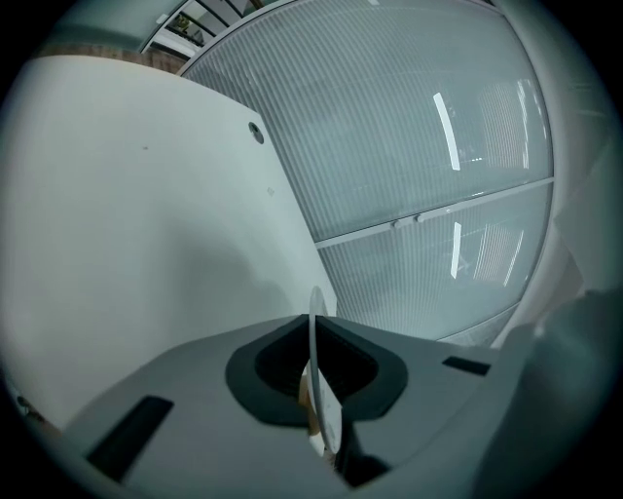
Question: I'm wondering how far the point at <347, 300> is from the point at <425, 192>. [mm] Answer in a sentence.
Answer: Between the point at <425, 192> and the point at <347, 300>, the distance is 642 millimetres.

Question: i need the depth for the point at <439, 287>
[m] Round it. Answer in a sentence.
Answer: From the viewpoint of this photo, the point at <439, 287> is 0.66 metres away.

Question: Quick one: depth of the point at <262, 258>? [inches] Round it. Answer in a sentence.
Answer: Measured from the camera, the point at <262, 258> is 10 inches away.

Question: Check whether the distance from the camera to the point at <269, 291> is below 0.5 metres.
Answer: yes

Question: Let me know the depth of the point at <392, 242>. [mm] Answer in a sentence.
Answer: From where the picture was taken, the point at <392, 242> is about 581 millimetres away.

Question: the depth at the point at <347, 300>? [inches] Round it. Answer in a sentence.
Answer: From the viewpoint of this photo, the point at <347, 300> is 30 inches away.

